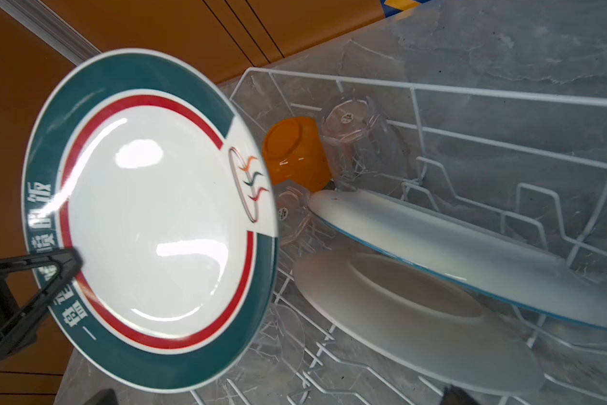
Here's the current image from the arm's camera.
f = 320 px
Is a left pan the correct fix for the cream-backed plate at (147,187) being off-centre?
Yes.
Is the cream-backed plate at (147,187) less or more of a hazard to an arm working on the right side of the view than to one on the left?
Less.
